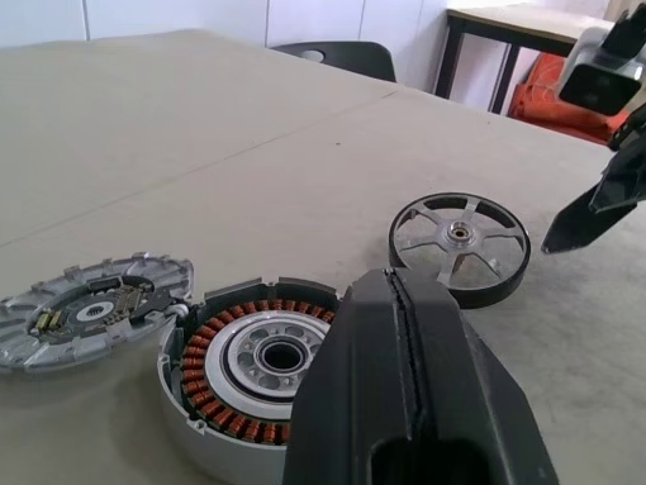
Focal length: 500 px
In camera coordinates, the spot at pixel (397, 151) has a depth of 45 cm.
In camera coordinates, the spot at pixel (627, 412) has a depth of 20 cm.
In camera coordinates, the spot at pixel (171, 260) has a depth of 23 cm.
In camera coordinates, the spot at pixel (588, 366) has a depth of 22 cm.
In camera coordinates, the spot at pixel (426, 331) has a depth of 7 cm.
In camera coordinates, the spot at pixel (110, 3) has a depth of 69 cm.
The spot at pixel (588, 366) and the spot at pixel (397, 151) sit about 27 cm from each other.
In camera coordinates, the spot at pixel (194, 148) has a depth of 40 cm.
